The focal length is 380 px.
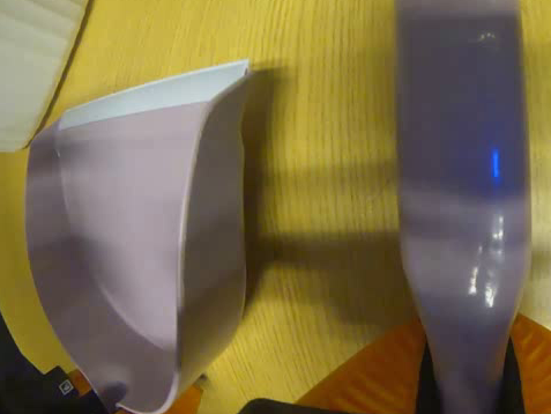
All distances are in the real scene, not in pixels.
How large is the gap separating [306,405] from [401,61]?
108mm

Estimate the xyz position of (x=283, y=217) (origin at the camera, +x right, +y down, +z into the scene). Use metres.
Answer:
(0.003, 0.005, 0.159)

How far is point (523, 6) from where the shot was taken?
0.327ft

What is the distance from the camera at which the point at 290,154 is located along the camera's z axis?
6.02 inches

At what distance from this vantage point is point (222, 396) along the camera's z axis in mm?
208

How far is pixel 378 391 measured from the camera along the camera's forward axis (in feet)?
0.297

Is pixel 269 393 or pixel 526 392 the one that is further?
pixel 269 393

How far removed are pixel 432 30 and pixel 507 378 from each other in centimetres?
11.4

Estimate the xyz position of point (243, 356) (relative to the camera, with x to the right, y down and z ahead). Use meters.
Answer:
(-0.026, 0.089, 0.188)

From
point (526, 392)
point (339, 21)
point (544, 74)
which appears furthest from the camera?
point (339, 21)

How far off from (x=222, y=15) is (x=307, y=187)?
0.358ft

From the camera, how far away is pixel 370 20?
13.2cm

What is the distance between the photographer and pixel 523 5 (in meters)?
0.099

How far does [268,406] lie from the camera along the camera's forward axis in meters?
0.084

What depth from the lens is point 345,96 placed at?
0.452 feet

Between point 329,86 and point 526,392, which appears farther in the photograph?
point 329,86

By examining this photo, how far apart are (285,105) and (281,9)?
5.3 centimetres
